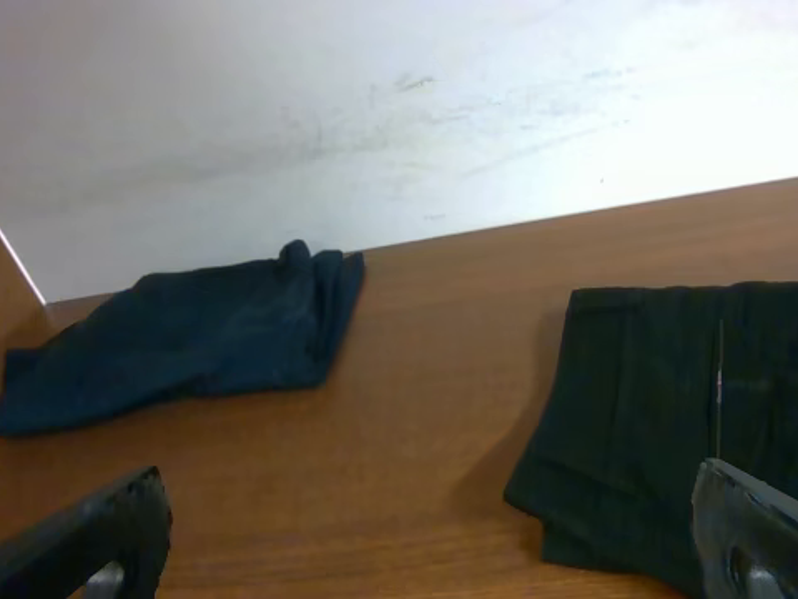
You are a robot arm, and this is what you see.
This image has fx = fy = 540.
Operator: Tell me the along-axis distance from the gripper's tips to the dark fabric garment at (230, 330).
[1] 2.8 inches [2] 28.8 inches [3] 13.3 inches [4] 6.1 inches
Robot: 3
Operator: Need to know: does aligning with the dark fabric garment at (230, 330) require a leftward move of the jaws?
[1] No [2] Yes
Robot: 2
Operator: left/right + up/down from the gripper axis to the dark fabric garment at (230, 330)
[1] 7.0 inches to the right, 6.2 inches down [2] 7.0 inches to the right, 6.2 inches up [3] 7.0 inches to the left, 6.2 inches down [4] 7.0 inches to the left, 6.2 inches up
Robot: 3
